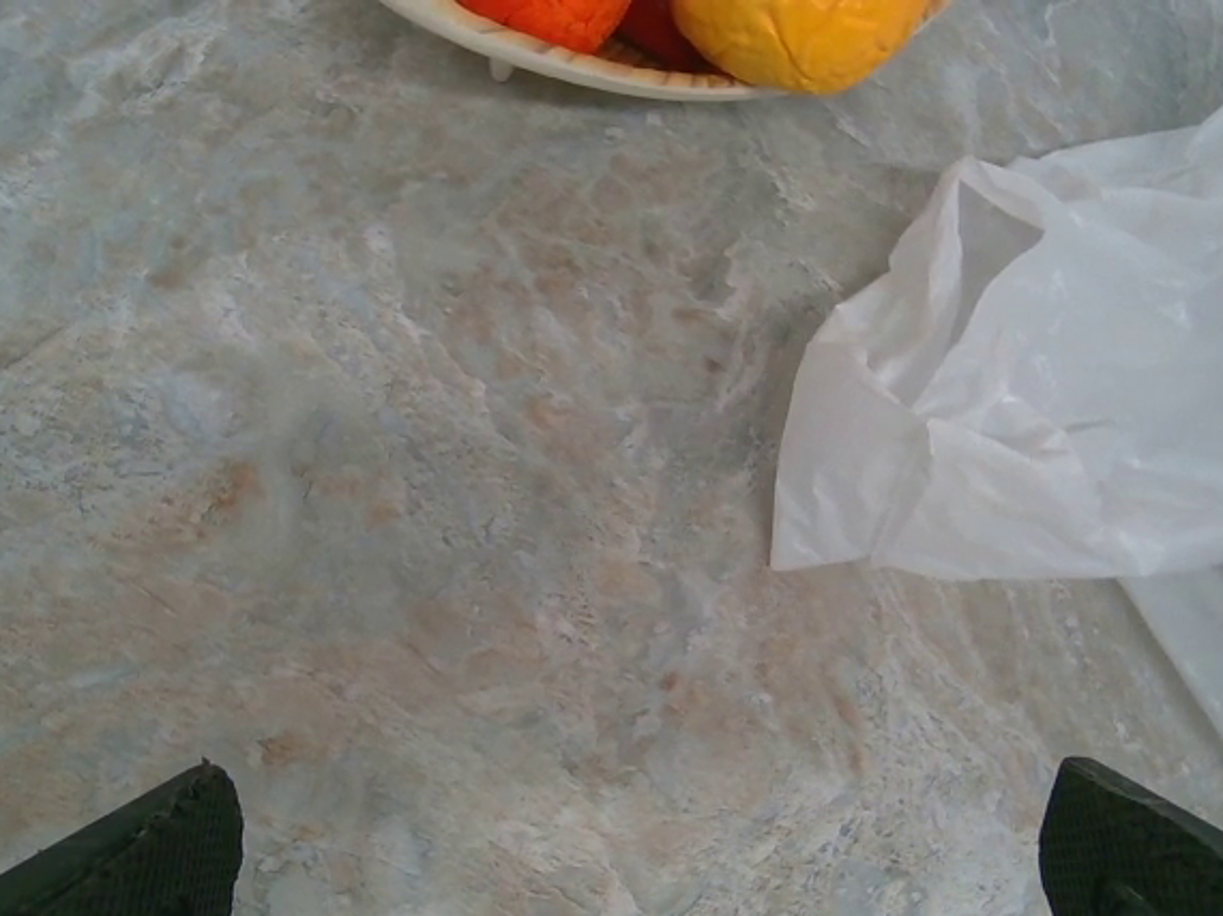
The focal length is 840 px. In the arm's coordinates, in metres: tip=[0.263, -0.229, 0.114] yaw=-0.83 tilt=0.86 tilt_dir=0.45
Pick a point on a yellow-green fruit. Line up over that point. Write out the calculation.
Yellow-green fruit: at (788, 43)
Going straight down, the gripper lands at: (494, 808)
Gap right in the image ≈ 0.052 m
Gap up in the image ≈ 0.172 m
Image right, in the arm's axes = (cos(yaw), sin(yaw)) = (cos(-0.83), sin(-0.83)) = (0.675, -0.738)
Image up, in the arm's axes = (-sin(yaw), cos(yaw)) = (0.738, 0.675)
Move = gap right × image right + gap up × image up = 0.052 × (0.675, -0.738) + 0.172 × (0.738, 0.675) = (0.162, 0.078) m
New position = tip + move = (0.263, -0.229) + (0.162, 0.078) = (0.425, -0.151) m
Length of the move = √(0.162² + 0.078²) = 0.180 m
Lined up to begin with (within 0.02 m)? 0.180 ≥ 0.02, so no
